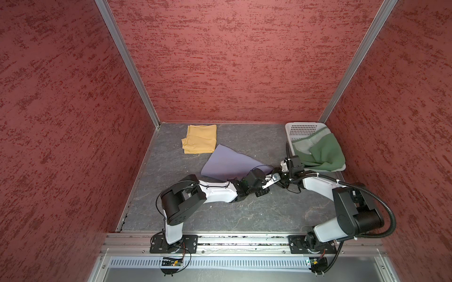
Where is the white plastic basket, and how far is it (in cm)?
(294, 131), 114.4 cm
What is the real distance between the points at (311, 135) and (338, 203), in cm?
73.9
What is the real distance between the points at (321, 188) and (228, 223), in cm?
46.5
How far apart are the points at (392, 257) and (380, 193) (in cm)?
25.4
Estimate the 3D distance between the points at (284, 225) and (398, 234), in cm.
44.0
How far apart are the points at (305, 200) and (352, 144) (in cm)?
41.9
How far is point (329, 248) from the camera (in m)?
0.745
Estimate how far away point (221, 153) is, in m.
1.064
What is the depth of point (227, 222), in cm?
81.6
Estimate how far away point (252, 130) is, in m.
1.220
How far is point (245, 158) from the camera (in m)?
1.034
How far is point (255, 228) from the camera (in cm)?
80.2
